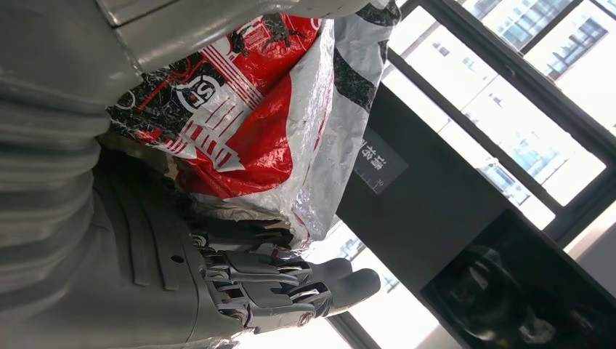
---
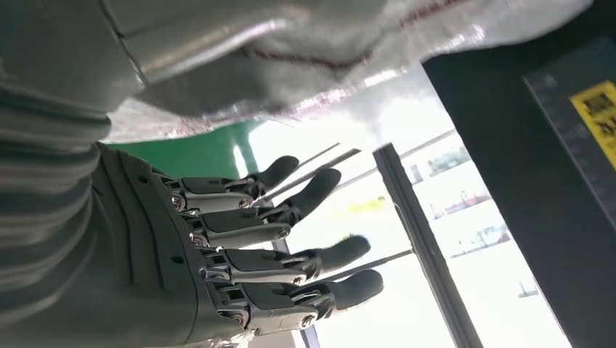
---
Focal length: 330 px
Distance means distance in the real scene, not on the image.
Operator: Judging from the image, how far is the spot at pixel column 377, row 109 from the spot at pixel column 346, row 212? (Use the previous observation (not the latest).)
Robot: 15 centimetres
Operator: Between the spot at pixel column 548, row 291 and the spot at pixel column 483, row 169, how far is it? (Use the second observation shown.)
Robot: 11 centimetres
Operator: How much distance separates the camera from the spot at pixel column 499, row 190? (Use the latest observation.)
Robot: 28 centimetres
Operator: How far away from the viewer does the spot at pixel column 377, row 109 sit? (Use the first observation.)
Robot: 45 centimetres
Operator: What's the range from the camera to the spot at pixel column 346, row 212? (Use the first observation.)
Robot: 45 centimetres
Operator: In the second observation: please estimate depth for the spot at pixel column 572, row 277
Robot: 25 centimetres
